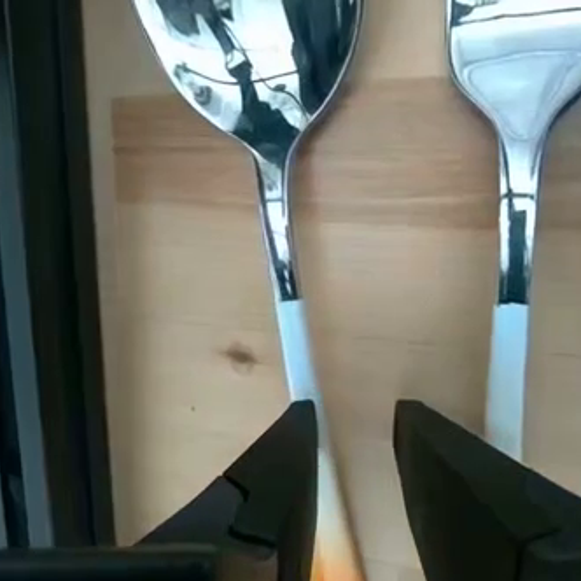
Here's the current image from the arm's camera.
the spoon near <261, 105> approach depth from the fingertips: 0.013 m.
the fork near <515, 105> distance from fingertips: 0.062 m.
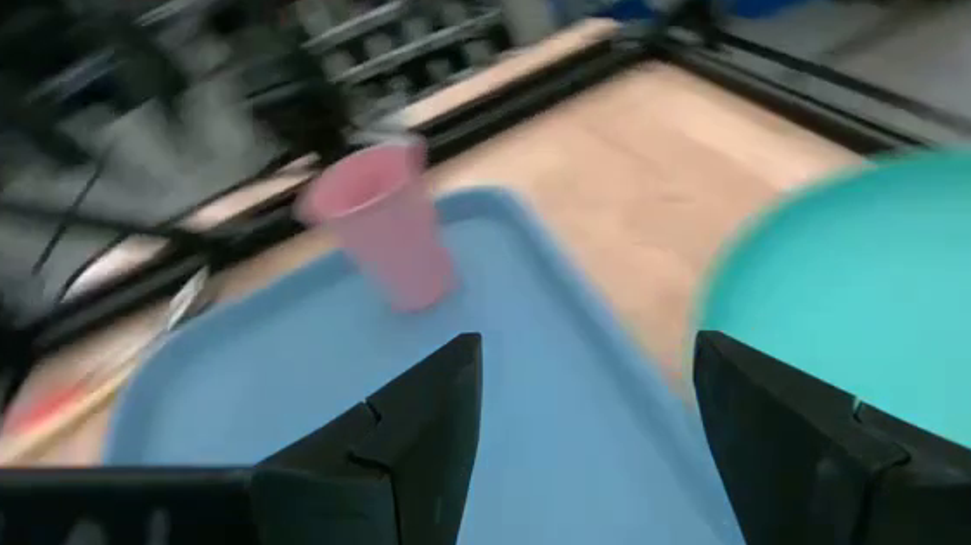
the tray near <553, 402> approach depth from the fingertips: 0.181 m.
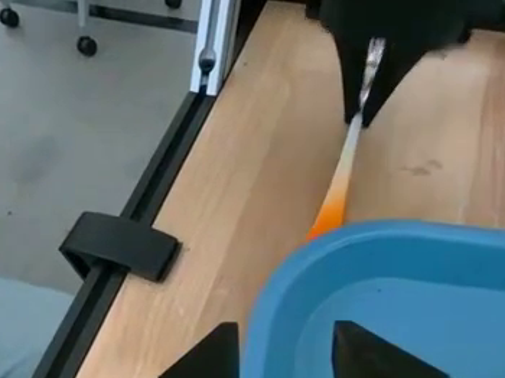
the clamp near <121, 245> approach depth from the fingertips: 0.118 m.
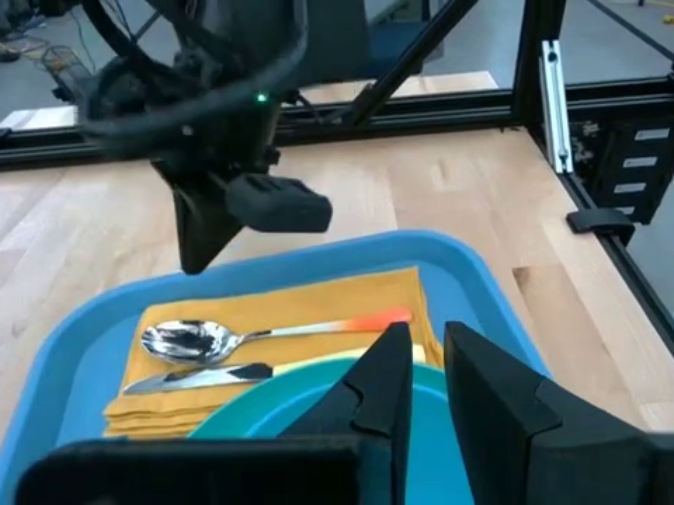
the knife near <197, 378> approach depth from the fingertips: 0.184 m.
